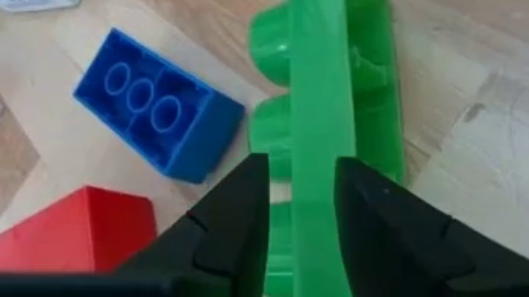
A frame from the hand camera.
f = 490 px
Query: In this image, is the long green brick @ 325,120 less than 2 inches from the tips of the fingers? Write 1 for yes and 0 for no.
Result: 1
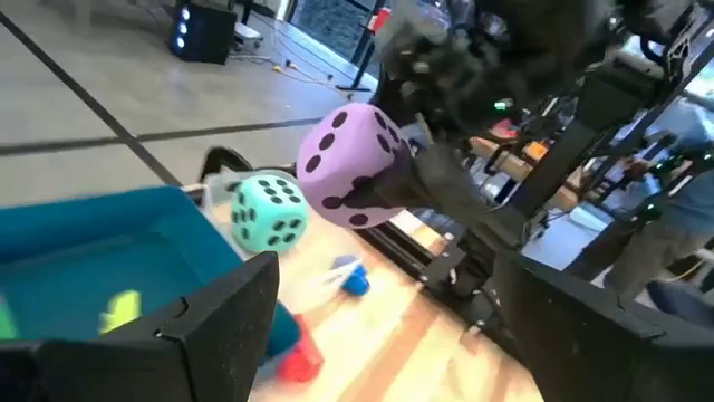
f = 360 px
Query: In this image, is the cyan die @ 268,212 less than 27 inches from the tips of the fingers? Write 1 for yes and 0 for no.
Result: 1
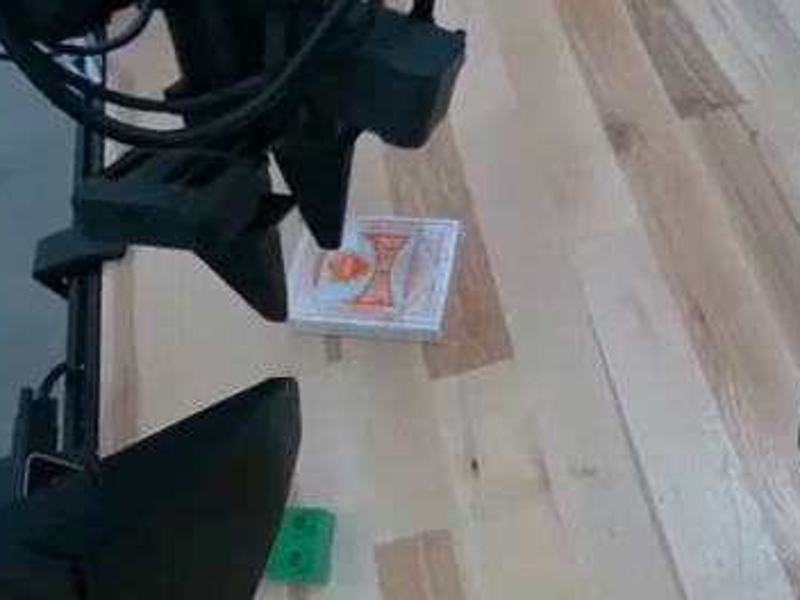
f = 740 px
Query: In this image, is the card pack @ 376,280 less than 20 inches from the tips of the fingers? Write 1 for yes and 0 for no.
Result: 1
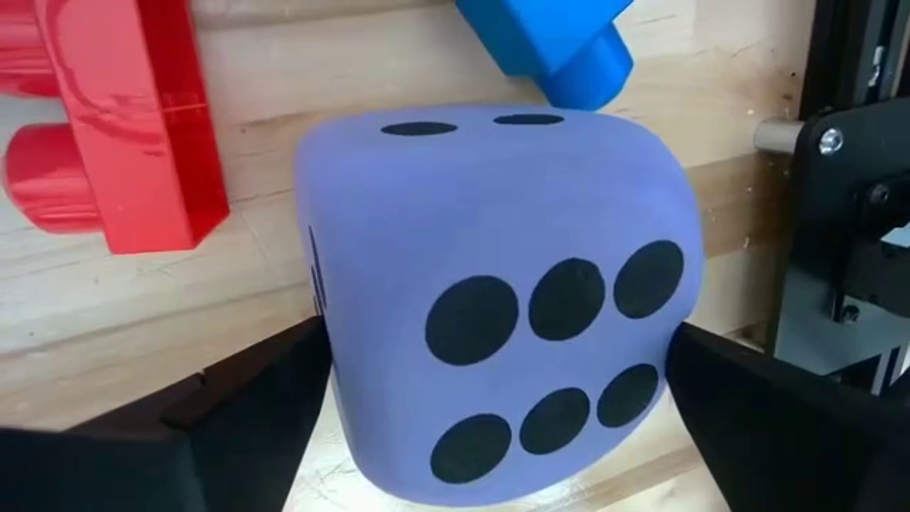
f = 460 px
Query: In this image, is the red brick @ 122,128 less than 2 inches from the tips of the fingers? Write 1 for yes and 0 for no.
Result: 0
